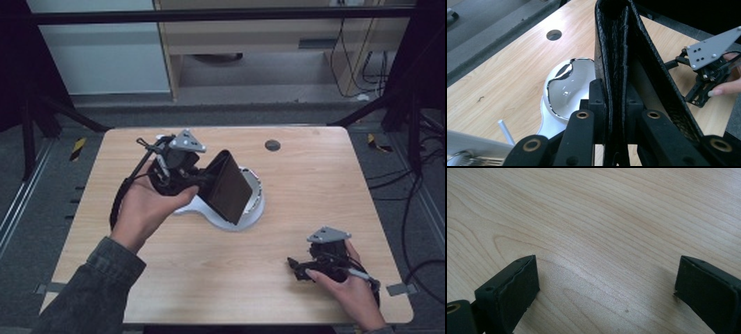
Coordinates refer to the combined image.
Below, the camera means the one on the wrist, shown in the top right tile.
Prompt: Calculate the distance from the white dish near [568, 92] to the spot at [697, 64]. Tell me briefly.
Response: They're about 26.8 cm apart.

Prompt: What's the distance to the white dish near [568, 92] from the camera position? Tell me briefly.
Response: About 35.0 cm from the camera.

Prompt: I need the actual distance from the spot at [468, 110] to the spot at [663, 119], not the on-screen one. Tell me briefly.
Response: Looks like 45.0 cm.

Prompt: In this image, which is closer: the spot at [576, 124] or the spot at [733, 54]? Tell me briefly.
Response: Going with the spot at [576, 124].

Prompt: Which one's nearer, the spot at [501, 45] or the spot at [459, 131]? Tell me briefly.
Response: I'd say the spot at [459, 131].

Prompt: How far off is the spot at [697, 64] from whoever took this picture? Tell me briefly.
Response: 27.9 cm from the camera.

